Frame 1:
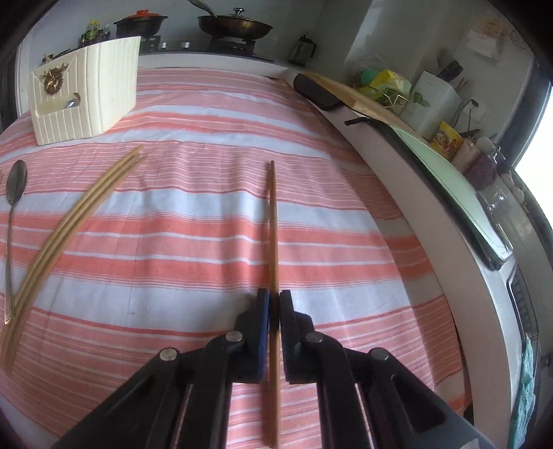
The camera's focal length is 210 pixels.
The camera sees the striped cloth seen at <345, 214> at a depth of 197 millimetres.
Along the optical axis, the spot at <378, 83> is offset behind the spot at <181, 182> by 340 millimetres.
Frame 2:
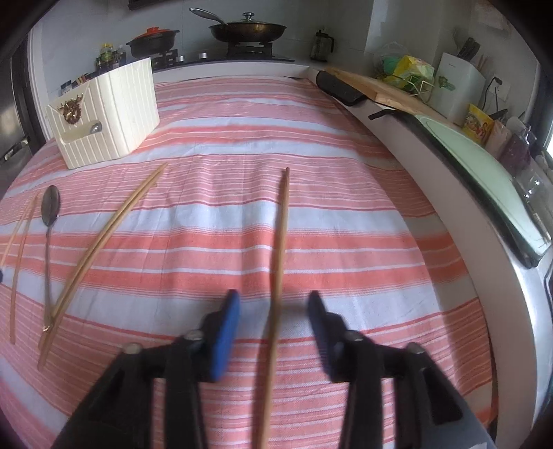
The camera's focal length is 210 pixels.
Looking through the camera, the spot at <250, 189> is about 186 millimetres away.
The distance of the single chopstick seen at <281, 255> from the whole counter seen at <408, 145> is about 214 millimetres.
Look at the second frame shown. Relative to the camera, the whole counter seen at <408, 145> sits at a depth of 205 millimetres.
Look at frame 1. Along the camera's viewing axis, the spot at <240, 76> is 470 millimetres out.
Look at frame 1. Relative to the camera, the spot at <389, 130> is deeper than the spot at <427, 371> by 115 millimetres.
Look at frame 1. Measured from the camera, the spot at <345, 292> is 143 millimetres away.
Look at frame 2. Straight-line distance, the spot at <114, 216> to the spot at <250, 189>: 131 millimetres.
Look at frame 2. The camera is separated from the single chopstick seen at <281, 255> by 147 millimetres.
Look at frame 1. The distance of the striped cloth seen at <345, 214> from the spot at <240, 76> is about 542 millimetres.
